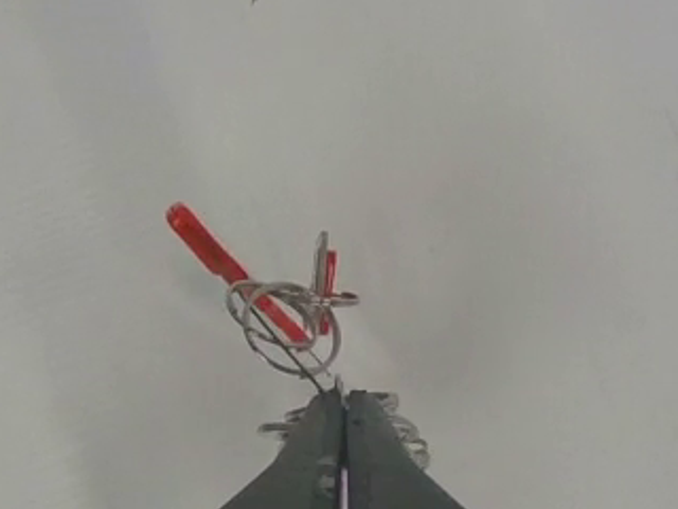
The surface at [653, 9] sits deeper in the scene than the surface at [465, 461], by 0.063 m.
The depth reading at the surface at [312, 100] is 0.366 m.
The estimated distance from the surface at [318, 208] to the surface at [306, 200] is 0.006 m.
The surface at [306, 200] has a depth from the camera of 0.356 m.
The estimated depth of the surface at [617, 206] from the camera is 0.386 m.
